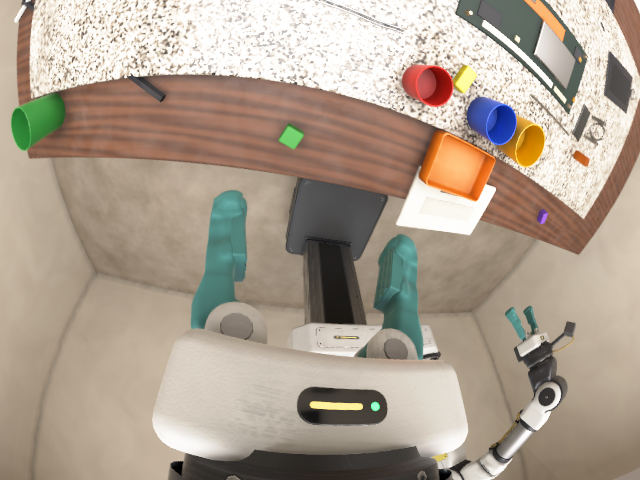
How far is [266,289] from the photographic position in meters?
1.802

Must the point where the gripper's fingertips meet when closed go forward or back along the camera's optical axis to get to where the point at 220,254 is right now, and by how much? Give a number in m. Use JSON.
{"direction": "back", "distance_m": 0.043}

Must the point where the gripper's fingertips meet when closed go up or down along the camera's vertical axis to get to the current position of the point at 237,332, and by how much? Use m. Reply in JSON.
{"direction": "down", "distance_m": 0.031}

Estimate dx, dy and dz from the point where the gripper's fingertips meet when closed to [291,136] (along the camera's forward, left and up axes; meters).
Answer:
(0.217, 0.042, 0.151)

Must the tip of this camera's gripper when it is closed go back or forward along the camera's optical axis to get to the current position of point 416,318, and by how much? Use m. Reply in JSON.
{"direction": "back", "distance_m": 0.037}

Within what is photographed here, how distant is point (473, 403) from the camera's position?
1.533 metres

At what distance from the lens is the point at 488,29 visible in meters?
0.209

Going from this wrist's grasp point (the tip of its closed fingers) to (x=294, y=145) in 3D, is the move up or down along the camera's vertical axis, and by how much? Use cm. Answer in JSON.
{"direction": "up", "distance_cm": 13.9}

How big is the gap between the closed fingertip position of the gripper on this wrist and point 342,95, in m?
0.293

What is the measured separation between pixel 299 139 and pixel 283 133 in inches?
1.03

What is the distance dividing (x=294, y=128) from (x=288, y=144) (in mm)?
27

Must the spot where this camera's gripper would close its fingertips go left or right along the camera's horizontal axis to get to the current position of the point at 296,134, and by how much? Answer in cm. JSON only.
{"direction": "left", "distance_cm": 3.4}

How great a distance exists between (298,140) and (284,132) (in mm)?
25

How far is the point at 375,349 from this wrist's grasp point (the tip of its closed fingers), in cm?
7.0

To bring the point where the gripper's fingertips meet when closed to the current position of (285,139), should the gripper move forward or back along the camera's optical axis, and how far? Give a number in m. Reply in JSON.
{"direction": "forward", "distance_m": 0.219}

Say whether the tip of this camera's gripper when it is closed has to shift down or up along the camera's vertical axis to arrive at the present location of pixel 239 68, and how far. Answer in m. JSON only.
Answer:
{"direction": "up", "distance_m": 0.238}

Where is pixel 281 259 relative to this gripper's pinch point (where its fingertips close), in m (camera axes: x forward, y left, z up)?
(1.471, 0.256, -0.136)

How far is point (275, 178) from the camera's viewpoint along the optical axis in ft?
3.941

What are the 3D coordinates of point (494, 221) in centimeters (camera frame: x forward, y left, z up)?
(50.8, -45.0, 4.8)

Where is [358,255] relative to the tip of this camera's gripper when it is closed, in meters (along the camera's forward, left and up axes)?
(1.137, -0.204, -0.088)
